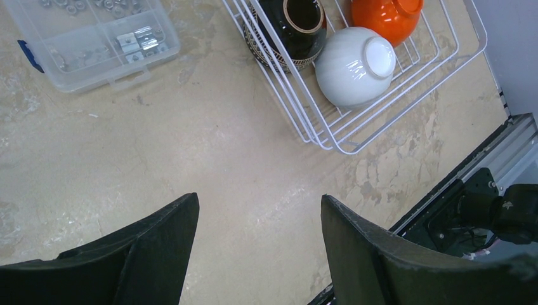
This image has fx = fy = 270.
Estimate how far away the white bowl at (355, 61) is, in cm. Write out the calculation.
Actual span ~ 10.5 cm
Opposite edges: (334, 104), (375, 33)
Apparent span = sqrt((375 - 334)**2 + (104 - 33)**2) = 82 px
Distance from the camera = focal length * actual span / apparent span = 270 * 10.5 / 82 = 34.6 cm
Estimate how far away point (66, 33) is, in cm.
27.2
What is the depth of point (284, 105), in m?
0.397
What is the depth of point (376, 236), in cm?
8.8
